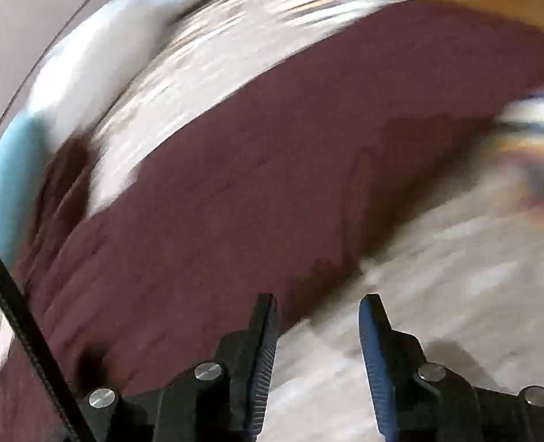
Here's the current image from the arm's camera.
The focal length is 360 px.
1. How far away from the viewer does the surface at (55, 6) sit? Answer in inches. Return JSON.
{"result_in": 51.4}
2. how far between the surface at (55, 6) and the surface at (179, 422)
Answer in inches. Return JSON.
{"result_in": 78.5}
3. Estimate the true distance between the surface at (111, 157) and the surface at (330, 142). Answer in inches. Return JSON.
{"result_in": 15.5}
